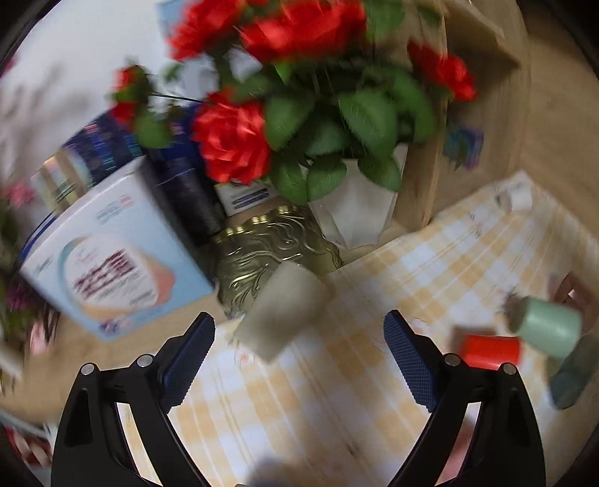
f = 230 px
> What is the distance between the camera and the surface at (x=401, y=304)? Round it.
Roughly 0.26 m
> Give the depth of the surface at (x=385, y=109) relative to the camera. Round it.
Roughly 0.11 m
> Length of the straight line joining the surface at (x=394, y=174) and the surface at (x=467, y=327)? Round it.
Roughly 0.21 m
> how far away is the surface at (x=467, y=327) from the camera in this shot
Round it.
Roughly 0.22 m
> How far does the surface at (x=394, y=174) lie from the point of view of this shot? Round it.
Roughly 0.18 m
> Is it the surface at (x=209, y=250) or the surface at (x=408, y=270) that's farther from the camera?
The surface at (x=209, y=250)
